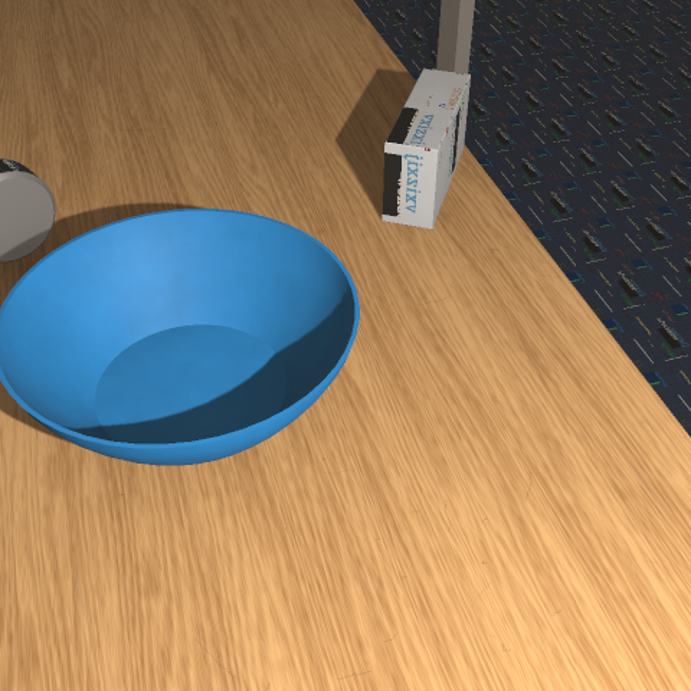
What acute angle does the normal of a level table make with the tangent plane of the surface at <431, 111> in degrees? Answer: 90
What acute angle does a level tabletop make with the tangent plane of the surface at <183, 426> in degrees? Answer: 0
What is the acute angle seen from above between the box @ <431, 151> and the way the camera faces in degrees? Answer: 17
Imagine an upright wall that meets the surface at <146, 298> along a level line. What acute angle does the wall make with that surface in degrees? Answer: 39
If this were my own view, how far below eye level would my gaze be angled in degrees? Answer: 43
